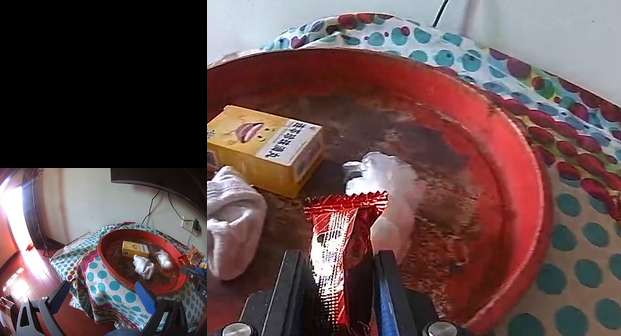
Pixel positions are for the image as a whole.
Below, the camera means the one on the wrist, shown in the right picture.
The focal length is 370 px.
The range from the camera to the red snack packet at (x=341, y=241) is 11.1 cm.
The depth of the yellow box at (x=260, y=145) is 23.5 cm.
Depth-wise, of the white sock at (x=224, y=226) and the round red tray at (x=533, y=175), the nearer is the white sock.
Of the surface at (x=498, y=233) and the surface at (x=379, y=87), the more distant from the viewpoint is the surface at (x=379, y=87).
